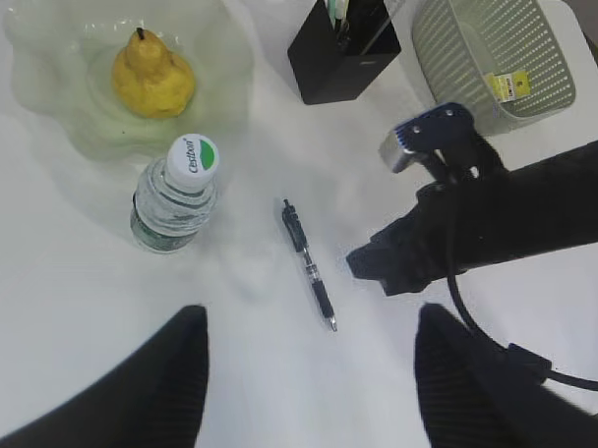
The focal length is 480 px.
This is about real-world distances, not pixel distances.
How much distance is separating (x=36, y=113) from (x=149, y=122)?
0.325ft

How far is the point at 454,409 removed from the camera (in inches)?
3.80

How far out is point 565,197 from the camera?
0.27 meters

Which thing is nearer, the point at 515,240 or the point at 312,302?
the point at 515,240

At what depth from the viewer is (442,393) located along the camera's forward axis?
0.10m

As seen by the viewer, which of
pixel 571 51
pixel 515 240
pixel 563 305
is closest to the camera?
pixel 515 240

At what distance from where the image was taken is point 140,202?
0.37m

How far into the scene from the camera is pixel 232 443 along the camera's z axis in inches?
17.35

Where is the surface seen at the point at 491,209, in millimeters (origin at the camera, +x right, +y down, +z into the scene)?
(122, -9, 306)

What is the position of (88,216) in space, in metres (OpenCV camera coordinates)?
(-0.192, -0.007, 0.445)

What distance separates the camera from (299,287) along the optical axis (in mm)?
503

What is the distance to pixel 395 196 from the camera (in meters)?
0.58

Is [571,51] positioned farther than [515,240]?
Yes

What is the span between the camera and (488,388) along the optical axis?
8.2cm

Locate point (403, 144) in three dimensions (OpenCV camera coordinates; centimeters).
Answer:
(7.0, -5.3, 32.3)

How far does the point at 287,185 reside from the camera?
1.740ft

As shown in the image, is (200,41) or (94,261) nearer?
(94,261)

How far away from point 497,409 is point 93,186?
442mm

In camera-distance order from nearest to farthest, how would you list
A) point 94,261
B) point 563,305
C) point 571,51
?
1. point 94,261
2. point 563,305
3. point 571,51

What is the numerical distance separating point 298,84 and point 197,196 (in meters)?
0.28

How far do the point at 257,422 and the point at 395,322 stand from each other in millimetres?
182

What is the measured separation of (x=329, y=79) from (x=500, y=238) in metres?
0.28

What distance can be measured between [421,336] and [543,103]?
64.0 centimetres
